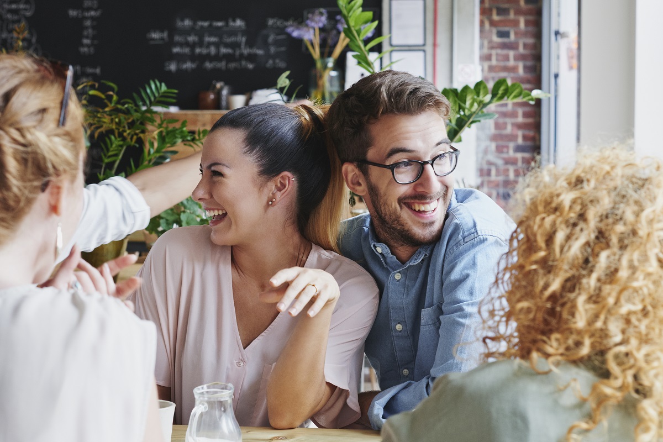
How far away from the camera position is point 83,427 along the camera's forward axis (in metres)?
0.65

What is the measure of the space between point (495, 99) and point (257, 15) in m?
3.42

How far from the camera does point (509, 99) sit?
195cm

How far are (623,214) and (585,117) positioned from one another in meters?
1.33

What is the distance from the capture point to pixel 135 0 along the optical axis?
5.02 m

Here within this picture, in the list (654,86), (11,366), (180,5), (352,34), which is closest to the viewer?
(11,366)

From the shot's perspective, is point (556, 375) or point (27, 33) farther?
point (27, 33)

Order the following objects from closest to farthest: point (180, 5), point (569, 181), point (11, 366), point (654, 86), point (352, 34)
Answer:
point (11, 366), point (569, 181), point (654, 86), point (352, 34), point (180, 5)

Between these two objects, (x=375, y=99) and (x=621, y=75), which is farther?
(x=621, y=75)

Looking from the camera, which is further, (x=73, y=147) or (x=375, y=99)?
(x=375, y=99)

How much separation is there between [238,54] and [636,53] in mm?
3668

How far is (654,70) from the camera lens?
5.86 feet

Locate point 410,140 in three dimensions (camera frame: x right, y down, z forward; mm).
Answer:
(173, -178, 1415)

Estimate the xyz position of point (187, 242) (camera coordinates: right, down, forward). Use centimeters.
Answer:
(-34, 5, 153)

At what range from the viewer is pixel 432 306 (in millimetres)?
1396

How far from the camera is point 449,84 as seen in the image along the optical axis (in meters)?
4.91

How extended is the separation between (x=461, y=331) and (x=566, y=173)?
21.3 inches

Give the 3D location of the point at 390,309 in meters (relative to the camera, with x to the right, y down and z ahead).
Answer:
(0.13, 0.20, 1.46)

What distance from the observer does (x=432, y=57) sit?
4.90m

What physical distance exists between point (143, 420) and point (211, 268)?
0.80 meters

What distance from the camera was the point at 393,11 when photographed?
4.88 m

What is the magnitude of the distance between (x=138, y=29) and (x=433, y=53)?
2.29m

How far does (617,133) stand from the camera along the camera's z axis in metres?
1.87
